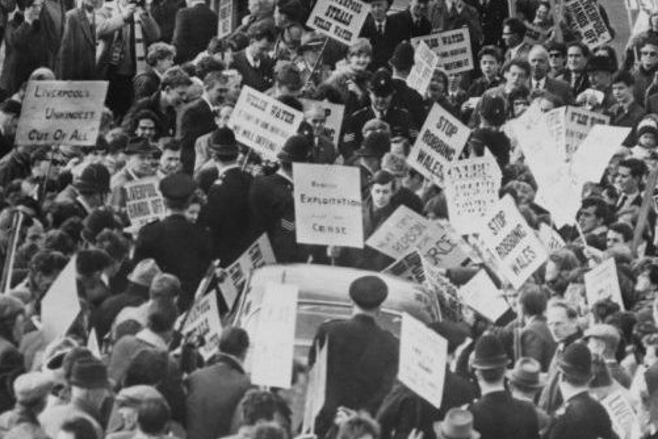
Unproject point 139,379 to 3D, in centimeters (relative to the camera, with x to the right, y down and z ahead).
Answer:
(-107, 90, 1432)

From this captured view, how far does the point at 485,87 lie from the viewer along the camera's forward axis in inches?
1018

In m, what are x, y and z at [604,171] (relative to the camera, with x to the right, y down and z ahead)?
(2.46, -0.43, 22.60)

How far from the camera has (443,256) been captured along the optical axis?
18.9 m

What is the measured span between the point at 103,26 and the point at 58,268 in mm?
8317

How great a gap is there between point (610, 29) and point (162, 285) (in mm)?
13376

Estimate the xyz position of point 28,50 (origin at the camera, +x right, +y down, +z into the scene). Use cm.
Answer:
(-291, -163, 2454)

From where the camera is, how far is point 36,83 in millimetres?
20116

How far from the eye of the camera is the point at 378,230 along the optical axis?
18.7 meters

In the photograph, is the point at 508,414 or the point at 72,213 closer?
the point at 508,414

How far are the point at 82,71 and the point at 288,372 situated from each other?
34.5 feet

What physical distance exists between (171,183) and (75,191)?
242 centimetres

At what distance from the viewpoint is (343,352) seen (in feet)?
49.9

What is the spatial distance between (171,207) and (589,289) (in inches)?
120

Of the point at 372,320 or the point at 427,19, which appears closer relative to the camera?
the point at 372,320

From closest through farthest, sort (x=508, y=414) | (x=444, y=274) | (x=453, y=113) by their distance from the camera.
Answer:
(x=508, y=414) → (x=444, y=274) → (x=453, y=113)

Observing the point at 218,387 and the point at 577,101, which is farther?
the point at 577,101

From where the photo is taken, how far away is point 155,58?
2472cm

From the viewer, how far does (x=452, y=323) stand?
53.7ft

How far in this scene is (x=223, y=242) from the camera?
1901cm

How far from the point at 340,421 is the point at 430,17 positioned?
13.7 metres

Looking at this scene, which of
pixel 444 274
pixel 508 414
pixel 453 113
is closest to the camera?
pixel 508 414

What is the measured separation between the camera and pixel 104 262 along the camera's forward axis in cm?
1732
